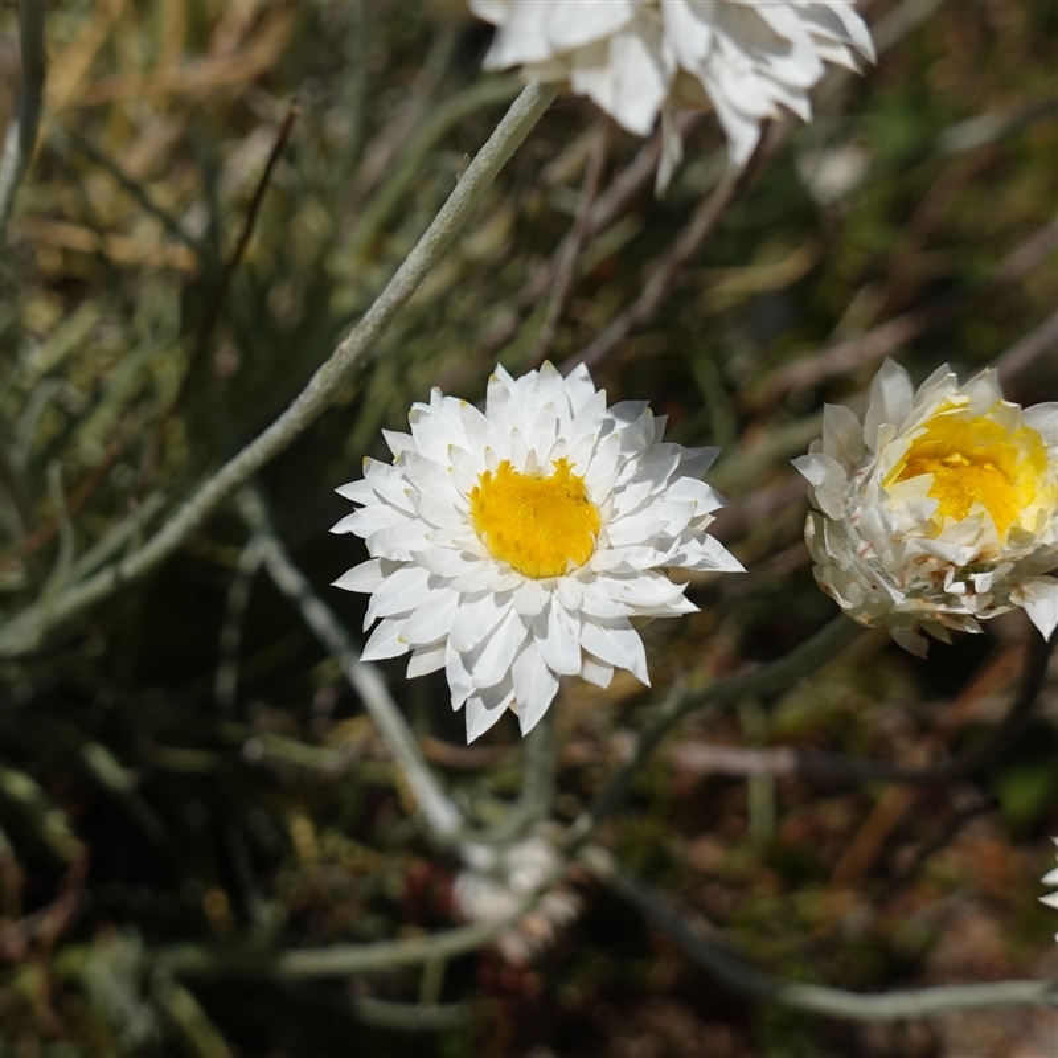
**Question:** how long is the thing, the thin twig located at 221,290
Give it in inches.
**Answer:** ~1.4 inches

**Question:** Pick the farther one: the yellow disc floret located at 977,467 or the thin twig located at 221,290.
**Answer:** The thin twig

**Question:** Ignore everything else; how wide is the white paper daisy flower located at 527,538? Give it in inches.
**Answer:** ~1.1 inches

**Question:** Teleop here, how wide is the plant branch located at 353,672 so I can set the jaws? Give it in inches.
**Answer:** ~0.1 inches

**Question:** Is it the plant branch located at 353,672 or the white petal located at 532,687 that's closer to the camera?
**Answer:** The white petal

